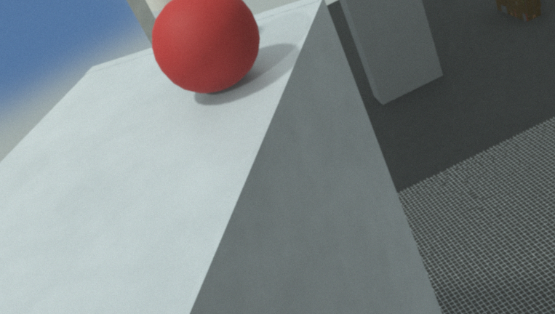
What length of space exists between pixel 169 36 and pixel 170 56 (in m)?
0.014

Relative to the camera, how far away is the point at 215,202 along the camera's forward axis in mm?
327

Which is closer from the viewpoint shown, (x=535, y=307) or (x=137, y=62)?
(x=137, y=62)

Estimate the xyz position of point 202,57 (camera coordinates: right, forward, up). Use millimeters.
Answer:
(-54, 409, 71)

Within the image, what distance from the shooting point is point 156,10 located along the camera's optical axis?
491mm

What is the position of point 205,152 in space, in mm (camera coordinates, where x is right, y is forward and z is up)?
(-48, 381, 3)

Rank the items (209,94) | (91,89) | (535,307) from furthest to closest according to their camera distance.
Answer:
(535,307)
(91,89)
(209,94)

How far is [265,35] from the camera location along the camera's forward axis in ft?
1.695

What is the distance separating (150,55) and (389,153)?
2.367 meters

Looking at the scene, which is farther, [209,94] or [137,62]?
[137,62]

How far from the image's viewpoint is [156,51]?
426 mm

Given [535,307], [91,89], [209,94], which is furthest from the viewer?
[535,307]

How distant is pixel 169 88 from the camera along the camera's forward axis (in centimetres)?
50.7

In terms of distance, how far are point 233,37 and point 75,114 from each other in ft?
0.726

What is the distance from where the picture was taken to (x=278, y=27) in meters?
0.521

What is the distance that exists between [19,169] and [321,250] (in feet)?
0.893

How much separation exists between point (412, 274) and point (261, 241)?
37.7 centimetres

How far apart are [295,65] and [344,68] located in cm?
13.2

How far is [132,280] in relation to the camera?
0.298 meters

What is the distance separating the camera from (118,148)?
0.444 metres

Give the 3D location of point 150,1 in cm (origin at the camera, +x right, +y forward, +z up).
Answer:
(-10.8, 48.7, 13.3)

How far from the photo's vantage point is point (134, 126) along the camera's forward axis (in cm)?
46.7
